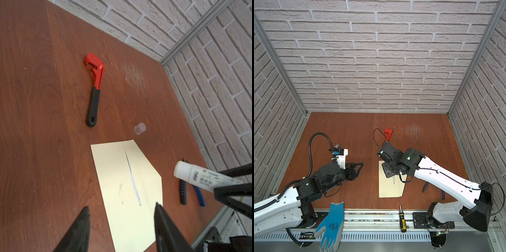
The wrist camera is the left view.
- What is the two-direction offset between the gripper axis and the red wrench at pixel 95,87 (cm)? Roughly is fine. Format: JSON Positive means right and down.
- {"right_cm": -7, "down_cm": -2}
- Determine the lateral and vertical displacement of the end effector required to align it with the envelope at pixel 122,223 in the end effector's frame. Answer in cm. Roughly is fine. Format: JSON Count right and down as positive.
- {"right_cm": 0, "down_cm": 19}
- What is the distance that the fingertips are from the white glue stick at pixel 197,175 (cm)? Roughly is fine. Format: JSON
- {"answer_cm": 13}
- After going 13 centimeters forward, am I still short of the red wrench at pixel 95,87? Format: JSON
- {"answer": true}
